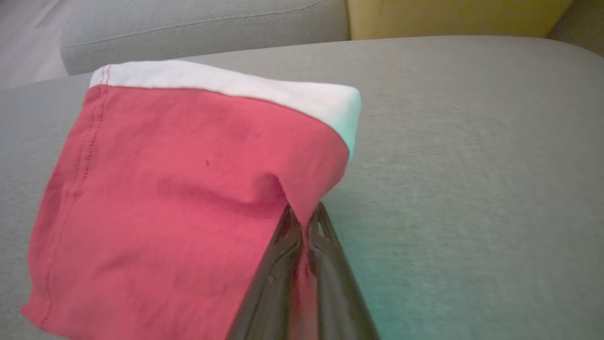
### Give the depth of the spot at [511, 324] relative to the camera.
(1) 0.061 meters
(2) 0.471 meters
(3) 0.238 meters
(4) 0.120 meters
4

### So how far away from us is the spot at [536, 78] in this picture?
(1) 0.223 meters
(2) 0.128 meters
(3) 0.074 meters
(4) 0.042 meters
1

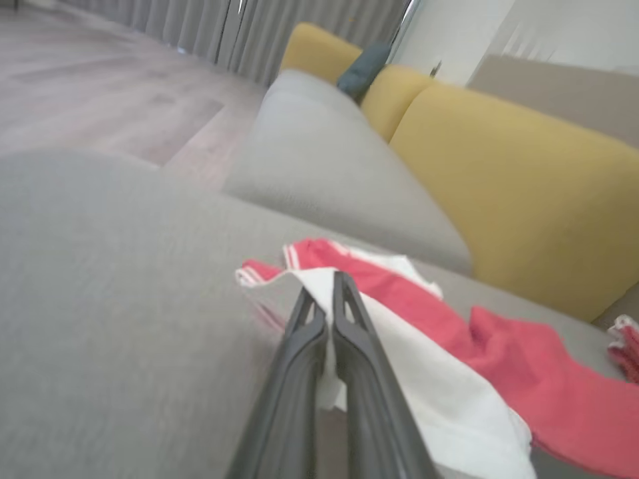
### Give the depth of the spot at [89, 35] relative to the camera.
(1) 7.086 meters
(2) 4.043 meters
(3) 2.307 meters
3

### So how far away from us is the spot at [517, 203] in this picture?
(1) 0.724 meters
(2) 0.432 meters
1

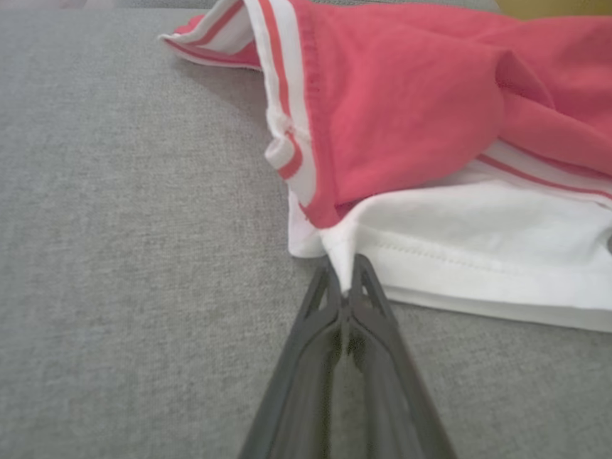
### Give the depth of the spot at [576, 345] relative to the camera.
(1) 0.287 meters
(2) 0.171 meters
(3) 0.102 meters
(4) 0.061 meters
3

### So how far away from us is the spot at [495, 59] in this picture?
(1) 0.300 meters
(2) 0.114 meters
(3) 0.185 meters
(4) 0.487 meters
2

